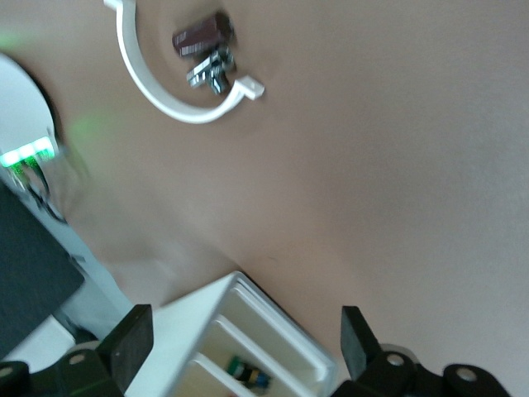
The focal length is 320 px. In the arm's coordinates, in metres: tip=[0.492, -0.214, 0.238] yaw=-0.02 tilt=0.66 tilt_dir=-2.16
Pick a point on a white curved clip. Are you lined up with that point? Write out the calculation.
White curved clip: at (177, 109)
Where the gripper would land if lowered straight down: (342, 134)
Gap right in the image: about -0.202 m
Gap up in the image: about 0.009 m
Image right, in the arm's axes = (cos(yaw), sin(yaw)) = (cos(-0.02), sin(-0.02)) = (1.000, -0.020)
Image up, in the arm's axes = (-sin(yaw), cos(yaw)) = (0.020, 1.000)
Move = gap right * image right + gap up * image up = -0.202 * (1.000, -0.020) + 0.009 * (0.020, 1.000) = (-0.202, 0.013) m
New position = tip + move = (0.492, -0.214) + (-0.202, 0.013) = (0.290, -0.201) m
Length of the move = sqrt((-0.202)^2 + 0.013^2) = 0.202 m
Lined up (within 0.02 m)? 0.202 >= 0.02, so no
